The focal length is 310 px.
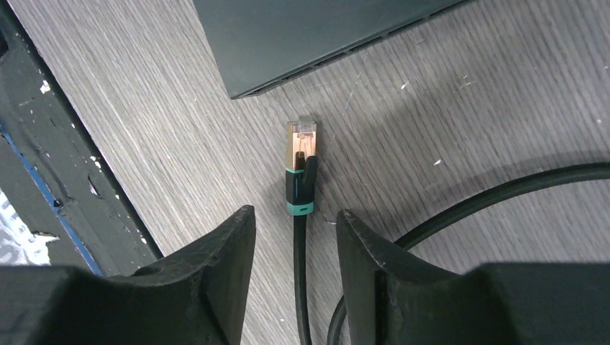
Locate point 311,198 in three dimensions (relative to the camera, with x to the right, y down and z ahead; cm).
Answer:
(0.5, 1.0, 14.5)

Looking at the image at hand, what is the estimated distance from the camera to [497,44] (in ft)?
0.366

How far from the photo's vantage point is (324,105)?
0.455 feet

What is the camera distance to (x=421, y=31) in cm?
11.8

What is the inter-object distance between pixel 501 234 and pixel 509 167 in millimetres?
29

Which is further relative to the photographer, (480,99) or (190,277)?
(480,99)

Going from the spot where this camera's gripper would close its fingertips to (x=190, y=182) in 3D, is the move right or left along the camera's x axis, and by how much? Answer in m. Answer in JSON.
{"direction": "left", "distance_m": 0.059}

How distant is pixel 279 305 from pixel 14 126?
0.216 meters

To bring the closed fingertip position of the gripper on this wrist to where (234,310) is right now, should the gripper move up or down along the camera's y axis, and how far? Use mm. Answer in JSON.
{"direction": "down", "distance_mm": 27}

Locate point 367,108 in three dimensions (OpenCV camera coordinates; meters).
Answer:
(0.028, -0.029, 0.133)

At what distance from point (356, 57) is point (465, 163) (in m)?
0.062

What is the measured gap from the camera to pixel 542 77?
110 mm

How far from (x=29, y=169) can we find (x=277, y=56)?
21.4cm

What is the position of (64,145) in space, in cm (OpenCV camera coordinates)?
(-15.5, -2.0, 20.1)

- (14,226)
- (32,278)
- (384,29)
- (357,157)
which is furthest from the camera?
(14,226)

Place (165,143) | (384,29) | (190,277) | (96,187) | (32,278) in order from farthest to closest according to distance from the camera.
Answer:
(96,187)
(165,143)
(384,29)
(190,277)
(32,278)

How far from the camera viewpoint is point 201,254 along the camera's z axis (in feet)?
0.290

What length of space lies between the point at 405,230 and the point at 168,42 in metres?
0.148

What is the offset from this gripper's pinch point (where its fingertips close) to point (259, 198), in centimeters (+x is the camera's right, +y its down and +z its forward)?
(-1.9, -0.7, 1.4)

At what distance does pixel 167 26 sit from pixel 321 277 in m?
0.150

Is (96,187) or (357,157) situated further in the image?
(96,187)

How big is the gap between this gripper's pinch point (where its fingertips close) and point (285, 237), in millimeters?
22

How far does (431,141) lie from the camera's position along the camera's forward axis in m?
0.128

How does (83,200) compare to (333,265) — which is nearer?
(333,265)

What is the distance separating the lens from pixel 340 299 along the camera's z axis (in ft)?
0.537

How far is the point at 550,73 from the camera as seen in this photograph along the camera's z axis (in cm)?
10.9

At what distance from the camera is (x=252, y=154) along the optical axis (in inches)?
6.21
